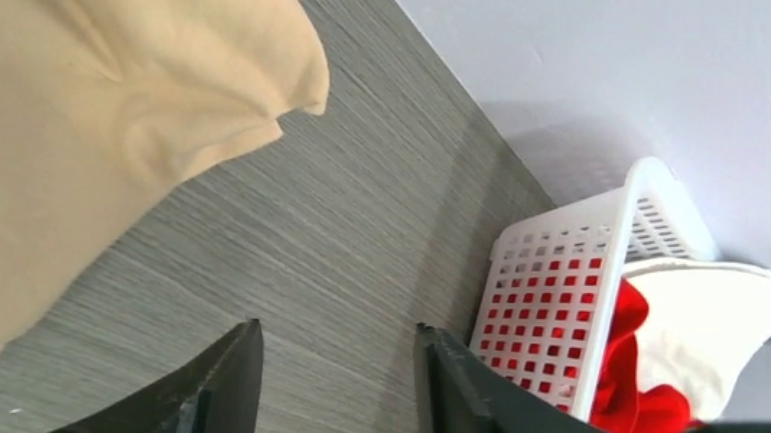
Is the tan cloth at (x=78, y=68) beyond where the jaws end up after a 3 inches advance along their pointing direction? (Y/N)
Y.
Say whether the arm needs to shift left or right to align with the tan cloth. Use a full sentence.
In the photo, the tan cloth is found to the left of the gripper.
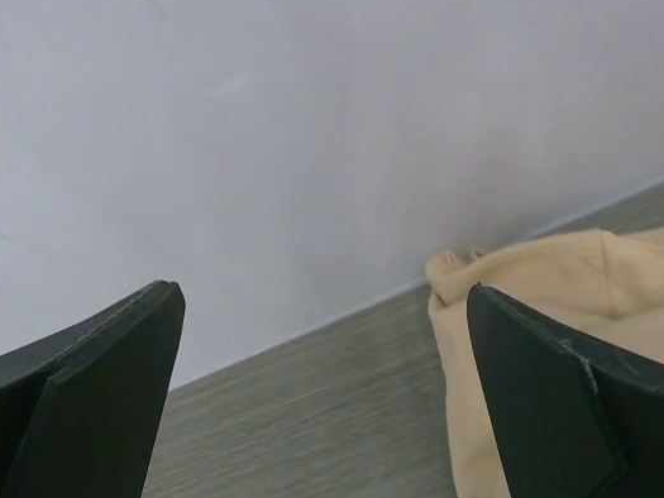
Is the tan cloth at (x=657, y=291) beyond where the jaws end up after a 6 inches advance along their pointing direction? (Y/N)
N.
Say whether the arm needs to shift left or right to align with the tan cloth. Use a full sentence.
In the photo, the tan cloth is found to the right of the gripper.
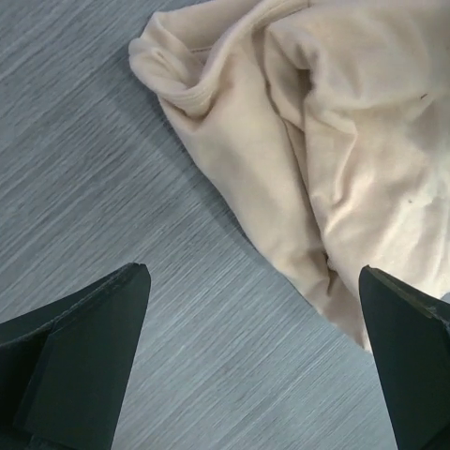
Is the tan cloth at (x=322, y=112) beyond where the jaws end up after a 1.2 inches advance along their pointing direction? (Y/N)
Y.
Say whether the arm needs to shift left or right to align with the tan cloth. Use a full sentence.
In the photo, the tan cloth is found to the right of the gripper.
